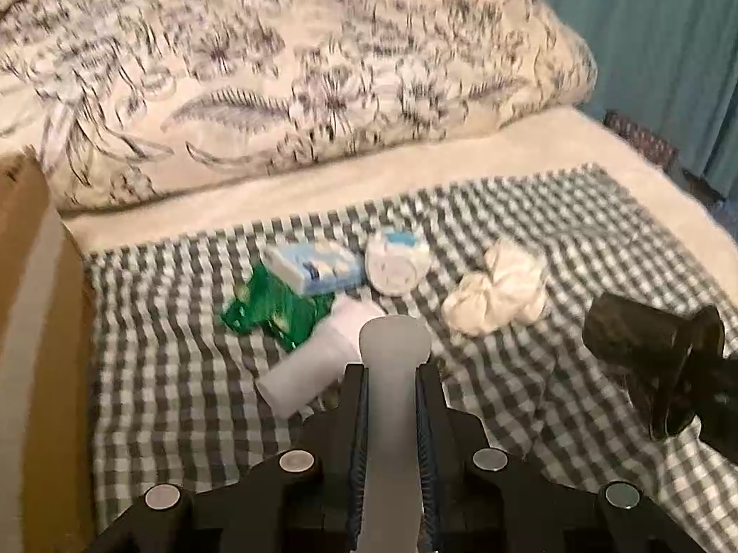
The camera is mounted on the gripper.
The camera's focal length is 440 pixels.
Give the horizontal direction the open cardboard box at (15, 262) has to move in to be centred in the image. Right.
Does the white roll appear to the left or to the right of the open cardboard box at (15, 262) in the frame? Right.
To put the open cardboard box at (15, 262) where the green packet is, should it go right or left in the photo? Right.
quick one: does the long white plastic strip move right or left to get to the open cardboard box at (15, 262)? Left.
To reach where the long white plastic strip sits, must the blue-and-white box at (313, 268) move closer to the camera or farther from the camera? Closer.
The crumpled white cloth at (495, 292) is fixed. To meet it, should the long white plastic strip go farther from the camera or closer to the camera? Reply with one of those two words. Farther.
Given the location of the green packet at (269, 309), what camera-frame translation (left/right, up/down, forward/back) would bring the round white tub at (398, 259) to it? 4 inches left / 1 inch down / 1 inch back.
